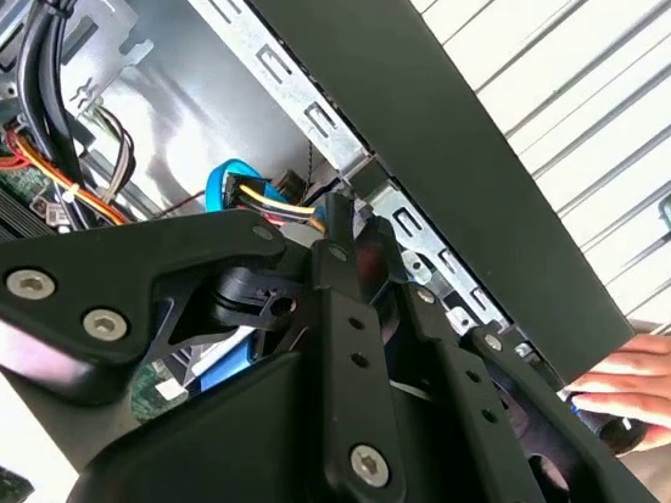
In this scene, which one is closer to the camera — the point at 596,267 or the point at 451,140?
the point at 451,140

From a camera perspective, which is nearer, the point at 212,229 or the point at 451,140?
the point at 212,229

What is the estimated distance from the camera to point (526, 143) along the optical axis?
34.9 cm

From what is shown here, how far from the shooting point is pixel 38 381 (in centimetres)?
6.7

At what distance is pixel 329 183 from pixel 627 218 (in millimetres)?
240

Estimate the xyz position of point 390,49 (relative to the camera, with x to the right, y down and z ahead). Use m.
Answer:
(0.016, -0.061, 0.147)

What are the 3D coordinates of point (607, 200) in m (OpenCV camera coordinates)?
(0.206, -0.039, 0.373)

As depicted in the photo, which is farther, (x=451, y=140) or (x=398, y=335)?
(x=451, y=140)

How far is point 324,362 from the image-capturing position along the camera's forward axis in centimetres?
7.9

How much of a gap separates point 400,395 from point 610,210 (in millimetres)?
354

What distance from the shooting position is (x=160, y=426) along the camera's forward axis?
0.205ft

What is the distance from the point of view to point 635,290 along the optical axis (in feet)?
1.331

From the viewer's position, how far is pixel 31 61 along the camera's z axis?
0.173m

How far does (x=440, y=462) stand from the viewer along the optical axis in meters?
0.079

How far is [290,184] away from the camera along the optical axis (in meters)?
0.302

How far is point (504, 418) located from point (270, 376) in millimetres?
42

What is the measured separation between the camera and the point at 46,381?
6.7 cm

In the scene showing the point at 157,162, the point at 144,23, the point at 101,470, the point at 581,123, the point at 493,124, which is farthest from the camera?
the point at 581,123

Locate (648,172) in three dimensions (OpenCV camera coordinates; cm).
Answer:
(23.3, -5.9, 36.7)

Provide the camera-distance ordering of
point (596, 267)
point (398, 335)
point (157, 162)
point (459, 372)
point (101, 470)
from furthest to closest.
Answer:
1. point (596, 267)
2. point (157, 162)
3. point (398, 335)
4. point (459, 372)
5. point (101, 470)

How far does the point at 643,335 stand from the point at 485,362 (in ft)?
1.251

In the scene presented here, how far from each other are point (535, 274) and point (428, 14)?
202mm

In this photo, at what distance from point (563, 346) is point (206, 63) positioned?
0.830ft
